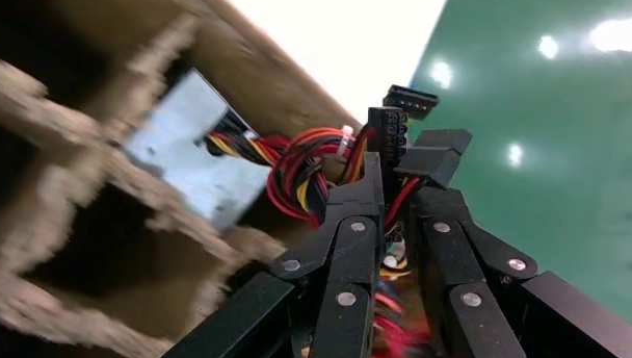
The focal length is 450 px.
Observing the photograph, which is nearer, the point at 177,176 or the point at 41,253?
the point at 41,253

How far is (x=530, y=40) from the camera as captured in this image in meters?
2.20

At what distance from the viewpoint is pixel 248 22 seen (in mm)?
272

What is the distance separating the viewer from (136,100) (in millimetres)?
234

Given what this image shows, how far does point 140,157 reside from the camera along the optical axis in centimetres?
26.2

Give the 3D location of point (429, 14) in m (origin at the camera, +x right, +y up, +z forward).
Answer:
(0.194, 0.280, 0.746)

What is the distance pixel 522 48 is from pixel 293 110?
2211 mm

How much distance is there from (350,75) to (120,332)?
19.10 inches

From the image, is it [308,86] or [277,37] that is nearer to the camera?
[308,86]

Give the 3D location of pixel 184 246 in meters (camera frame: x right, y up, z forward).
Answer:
(-0.081, -0.042, 0.295)

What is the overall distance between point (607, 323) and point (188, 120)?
249mm

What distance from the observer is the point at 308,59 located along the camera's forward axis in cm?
60.0

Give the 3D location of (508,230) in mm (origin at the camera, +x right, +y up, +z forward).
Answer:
(929, -249, 2104)

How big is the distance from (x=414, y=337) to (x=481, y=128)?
1.81m

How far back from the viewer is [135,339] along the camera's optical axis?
0.24m

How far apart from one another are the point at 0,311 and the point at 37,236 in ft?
0.11

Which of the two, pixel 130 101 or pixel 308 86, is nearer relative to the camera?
pixel 130 101

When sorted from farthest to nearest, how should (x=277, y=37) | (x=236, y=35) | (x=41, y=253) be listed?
(x=277, y=37)
(x=236, y=35)
(x=41, y=253)

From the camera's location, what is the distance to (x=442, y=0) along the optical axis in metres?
0.76

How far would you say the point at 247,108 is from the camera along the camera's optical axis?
0.32m

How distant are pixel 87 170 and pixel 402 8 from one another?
0.61m

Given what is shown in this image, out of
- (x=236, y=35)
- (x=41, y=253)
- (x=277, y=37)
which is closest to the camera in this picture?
(x=41, y=253)

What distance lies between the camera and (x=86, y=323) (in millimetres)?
232
